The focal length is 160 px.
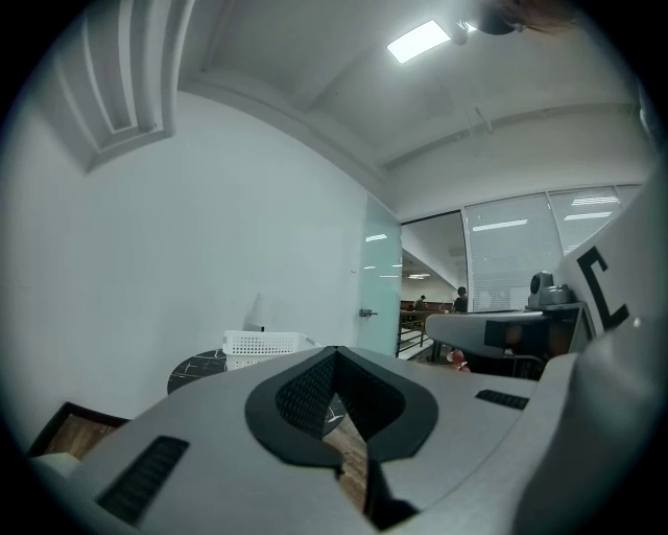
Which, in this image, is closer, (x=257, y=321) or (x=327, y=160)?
(x=257, y=321)

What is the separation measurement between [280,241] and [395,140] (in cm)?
249.8

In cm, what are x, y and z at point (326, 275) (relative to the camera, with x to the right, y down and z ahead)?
(-6.9, 6.5, 138.2)

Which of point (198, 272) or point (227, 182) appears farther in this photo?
point (227, 182)

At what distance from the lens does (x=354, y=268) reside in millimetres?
1613

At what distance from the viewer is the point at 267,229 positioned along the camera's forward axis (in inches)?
42.58

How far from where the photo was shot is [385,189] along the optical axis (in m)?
2.556

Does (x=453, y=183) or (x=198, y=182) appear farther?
(x=453, y=183)

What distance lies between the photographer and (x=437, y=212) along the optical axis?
185.9 cm

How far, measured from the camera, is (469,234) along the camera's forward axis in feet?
4.989

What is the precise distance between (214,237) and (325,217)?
0.926 meters

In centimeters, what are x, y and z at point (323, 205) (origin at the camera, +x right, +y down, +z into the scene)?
(-10.3, -58.9, 141.8)

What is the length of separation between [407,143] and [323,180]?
1719mm

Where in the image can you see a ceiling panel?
[421, 40]

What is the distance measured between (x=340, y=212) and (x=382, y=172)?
1.618 metres

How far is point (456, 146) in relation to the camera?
1.730m

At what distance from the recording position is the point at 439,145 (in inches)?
75.10

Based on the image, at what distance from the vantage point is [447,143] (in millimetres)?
1833
